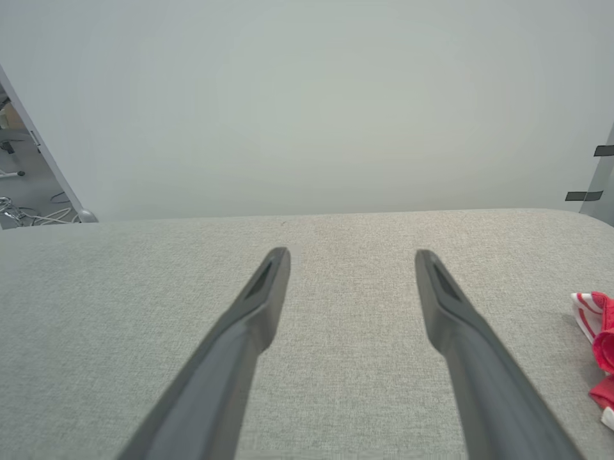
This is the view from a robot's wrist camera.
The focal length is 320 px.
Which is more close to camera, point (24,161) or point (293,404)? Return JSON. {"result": "point (293,404)"}
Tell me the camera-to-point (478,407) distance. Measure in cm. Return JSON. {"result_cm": 5.8}
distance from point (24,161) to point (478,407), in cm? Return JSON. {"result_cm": 314.8}
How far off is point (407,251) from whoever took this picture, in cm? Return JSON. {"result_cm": 35.9}
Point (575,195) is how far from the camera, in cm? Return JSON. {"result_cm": 55.1}
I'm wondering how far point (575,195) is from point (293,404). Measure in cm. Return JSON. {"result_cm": 65.0}
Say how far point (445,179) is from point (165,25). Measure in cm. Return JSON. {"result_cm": 57.1}
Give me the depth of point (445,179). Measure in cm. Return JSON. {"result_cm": 59.3}
